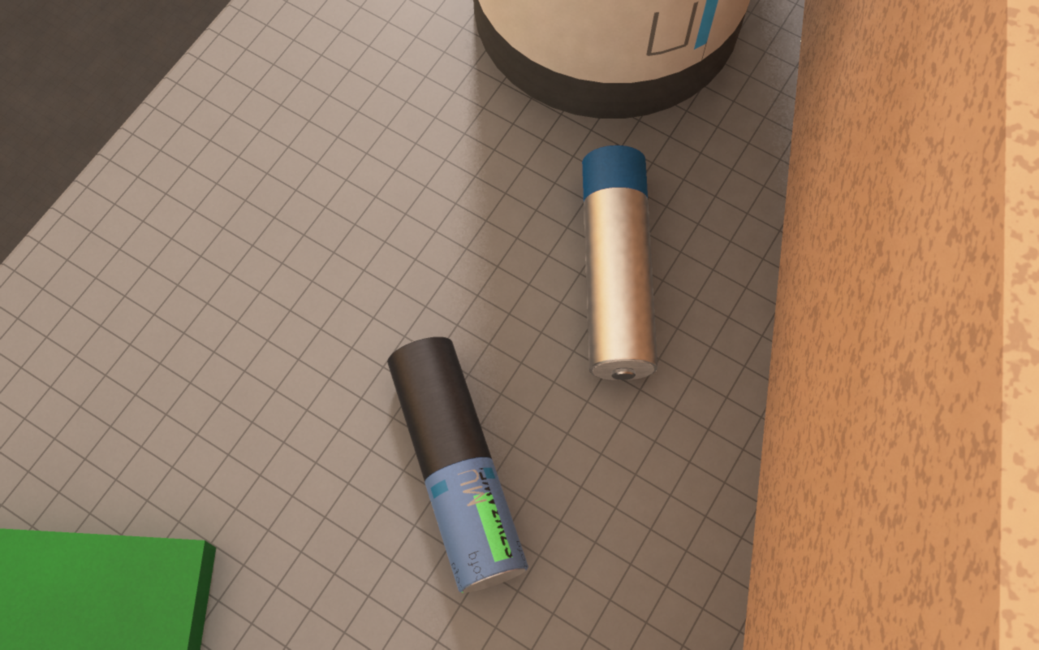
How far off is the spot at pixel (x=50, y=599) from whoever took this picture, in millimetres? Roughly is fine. ~205 millimeters
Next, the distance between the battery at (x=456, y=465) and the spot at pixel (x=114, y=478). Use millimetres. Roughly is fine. ~73 millimeters
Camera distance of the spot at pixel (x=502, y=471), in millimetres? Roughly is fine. ~223 millimeters
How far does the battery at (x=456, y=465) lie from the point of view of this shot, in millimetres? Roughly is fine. ~209 millimeters
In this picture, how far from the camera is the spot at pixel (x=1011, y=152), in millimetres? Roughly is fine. ~113 millimeters
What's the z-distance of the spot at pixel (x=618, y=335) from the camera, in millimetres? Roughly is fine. ~219 millimeters
